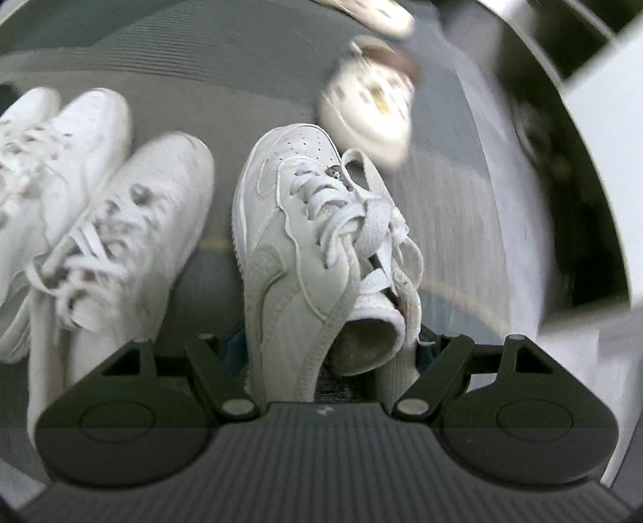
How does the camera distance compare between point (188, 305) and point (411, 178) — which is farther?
point (411, 178)

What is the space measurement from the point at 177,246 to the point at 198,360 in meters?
0.14

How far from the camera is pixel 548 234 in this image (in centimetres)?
48.0

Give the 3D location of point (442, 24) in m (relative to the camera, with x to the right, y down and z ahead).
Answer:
(0.343, -0.691, 0.659)

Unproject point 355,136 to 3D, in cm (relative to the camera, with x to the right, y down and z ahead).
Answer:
(3.0, -13.0, 31.6)

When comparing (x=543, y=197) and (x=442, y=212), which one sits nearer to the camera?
(x=442, y=212)

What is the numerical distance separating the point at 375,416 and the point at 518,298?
437 millimetres

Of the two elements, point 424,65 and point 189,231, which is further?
point 424,65

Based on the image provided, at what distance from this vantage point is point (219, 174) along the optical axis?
294 millimetres

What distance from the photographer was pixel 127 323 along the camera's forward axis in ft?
0.46

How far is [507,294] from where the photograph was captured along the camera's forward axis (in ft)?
1.24

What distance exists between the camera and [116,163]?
217 mm

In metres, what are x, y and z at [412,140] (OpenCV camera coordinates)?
(0.122, -0.165, 0.406)

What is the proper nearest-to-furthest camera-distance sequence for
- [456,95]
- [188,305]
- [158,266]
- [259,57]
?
[158,266] → [188,305] → [259,57] → [456,95]

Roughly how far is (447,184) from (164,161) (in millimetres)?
362

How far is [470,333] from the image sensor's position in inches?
13.06

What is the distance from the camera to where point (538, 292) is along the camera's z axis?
0.41m

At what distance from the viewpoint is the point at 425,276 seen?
1.099ft

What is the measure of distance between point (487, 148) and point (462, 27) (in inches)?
18.31

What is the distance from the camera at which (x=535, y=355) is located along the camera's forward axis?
2.75 inches

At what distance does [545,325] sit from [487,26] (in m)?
0.78

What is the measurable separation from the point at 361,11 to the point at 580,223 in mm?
661

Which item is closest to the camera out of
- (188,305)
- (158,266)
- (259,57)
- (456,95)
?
(158,266)
